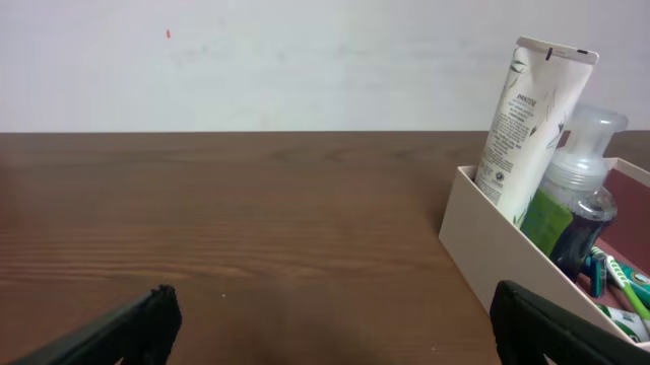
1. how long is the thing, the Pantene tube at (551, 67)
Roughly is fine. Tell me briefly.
It's 127 mm long.
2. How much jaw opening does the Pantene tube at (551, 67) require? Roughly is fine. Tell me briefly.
It measures about 55 mm.
